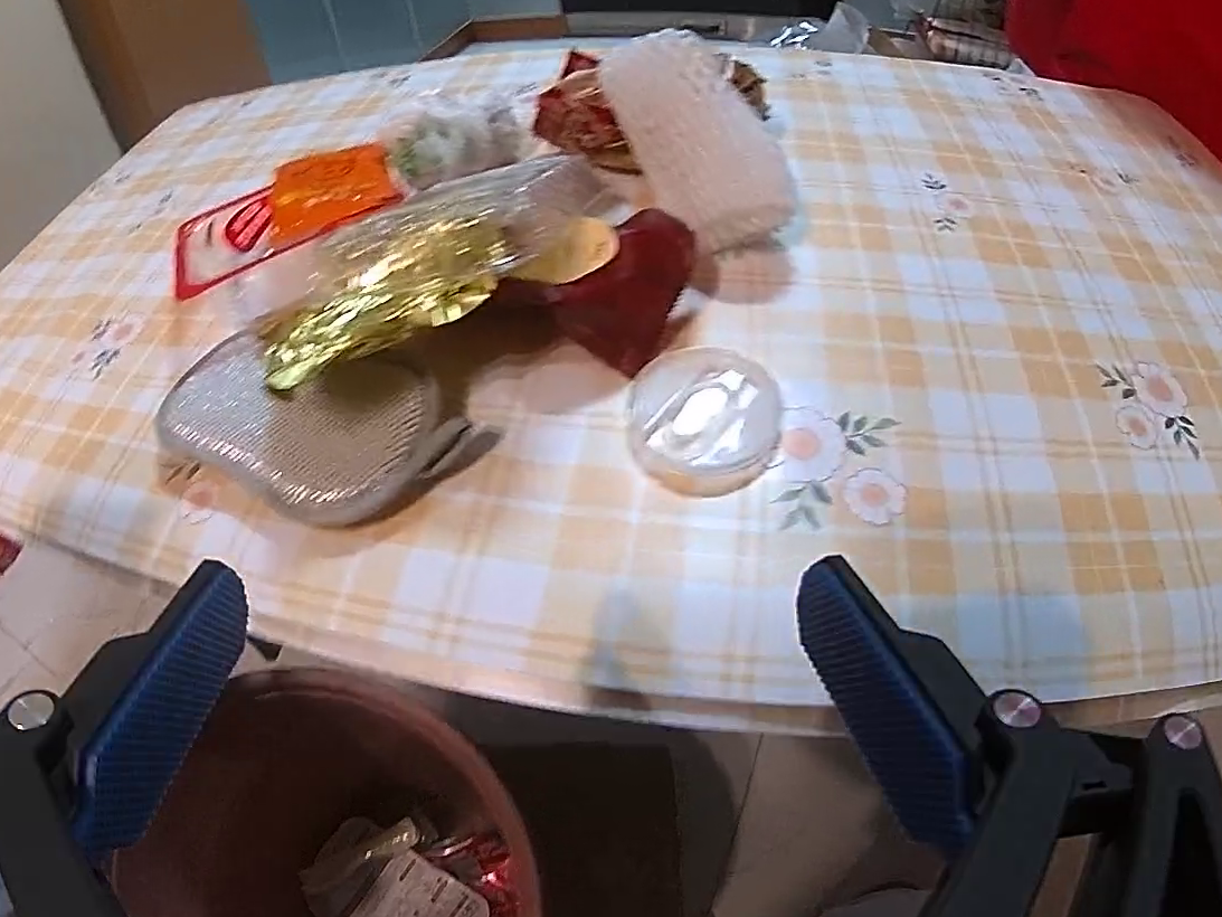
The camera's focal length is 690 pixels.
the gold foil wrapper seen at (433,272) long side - 11 centimeters
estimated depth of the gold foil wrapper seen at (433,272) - 28 centimeters
